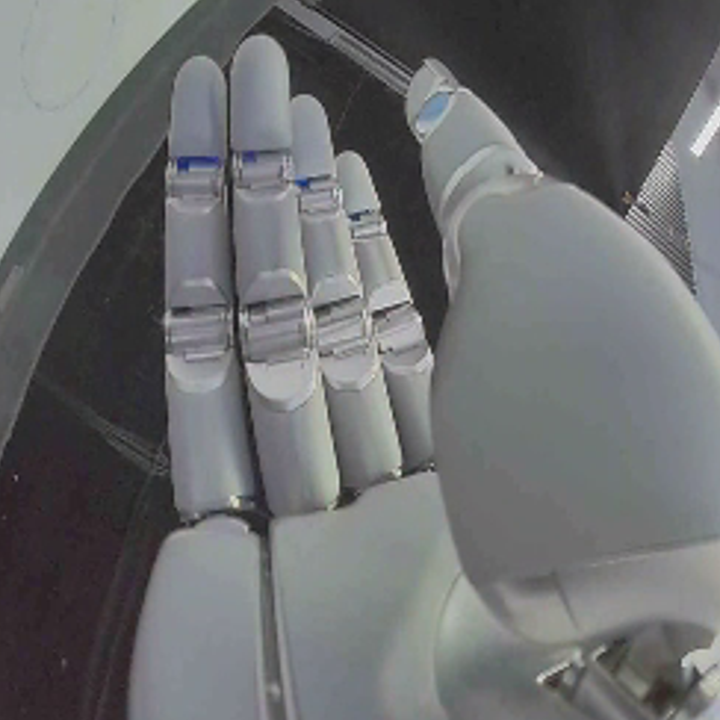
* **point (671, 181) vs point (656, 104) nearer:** point (656, 104)
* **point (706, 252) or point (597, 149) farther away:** point (706, 252)
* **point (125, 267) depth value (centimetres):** 83.5
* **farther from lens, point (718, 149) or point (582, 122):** point (718, 149)
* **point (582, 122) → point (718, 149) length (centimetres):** 207.0
